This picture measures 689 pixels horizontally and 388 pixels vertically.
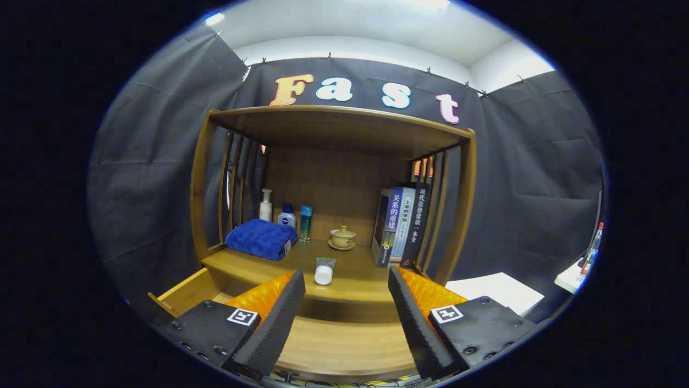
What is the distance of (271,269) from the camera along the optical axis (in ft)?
1.208

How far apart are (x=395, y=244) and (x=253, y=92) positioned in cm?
162.9

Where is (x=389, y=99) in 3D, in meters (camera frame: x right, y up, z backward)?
(0.297, 0.732, -1.037)

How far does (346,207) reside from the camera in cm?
63.5

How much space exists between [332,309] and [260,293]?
1.246 feet

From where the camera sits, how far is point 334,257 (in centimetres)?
49.3

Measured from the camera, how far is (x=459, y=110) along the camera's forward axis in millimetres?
990

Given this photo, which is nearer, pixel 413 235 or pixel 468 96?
pixel 413 235

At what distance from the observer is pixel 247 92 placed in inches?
45.65

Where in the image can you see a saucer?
(342, 247)

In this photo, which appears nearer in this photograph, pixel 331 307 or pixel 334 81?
pixel 331 307

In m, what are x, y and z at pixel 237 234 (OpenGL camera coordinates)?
(-0.302, -0.126, -0.430)

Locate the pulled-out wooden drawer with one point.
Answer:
(342,346)

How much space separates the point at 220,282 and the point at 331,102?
124.9 centimetres

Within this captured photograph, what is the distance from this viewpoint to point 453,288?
50.1 centimetres

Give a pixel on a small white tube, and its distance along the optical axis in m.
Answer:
(324, 271), 0.343 m

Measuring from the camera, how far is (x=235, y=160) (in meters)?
0.522

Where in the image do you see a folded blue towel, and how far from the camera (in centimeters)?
(262, 238), 44.5 centimeters

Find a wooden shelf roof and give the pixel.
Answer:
(337, 124)

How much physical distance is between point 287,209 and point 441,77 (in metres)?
1.562

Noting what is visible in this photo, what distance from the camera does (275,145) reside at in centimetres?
63.6

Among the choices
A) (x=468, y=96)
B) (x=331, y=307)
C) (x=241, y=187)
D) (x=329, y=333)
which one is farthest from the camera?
(x=468, y=96)
